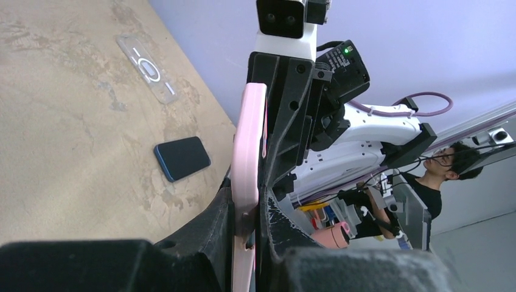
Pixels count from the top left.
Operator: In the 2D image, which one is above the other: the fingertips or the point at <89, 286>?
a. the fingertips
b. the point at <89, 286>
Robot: a.
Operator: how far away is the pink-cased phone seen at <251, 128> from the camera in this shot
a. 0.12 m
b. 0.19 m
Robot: a.
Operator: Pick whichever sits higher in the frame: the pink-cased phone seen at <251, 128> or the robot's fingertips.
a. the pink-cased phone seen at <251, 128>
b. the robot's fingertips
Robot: a.
